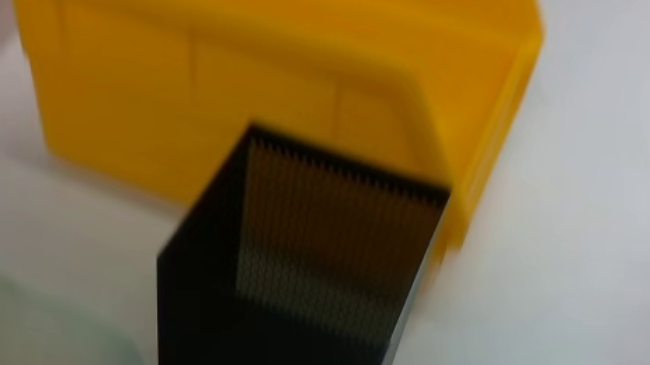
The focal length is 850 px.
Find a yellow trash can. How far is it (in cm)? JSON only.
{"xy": [292, 10], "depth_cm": 44.6}
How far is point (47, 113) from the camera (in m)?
0.413
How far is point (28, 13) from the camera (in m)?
0.365
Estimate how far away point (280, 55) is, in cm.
31.9
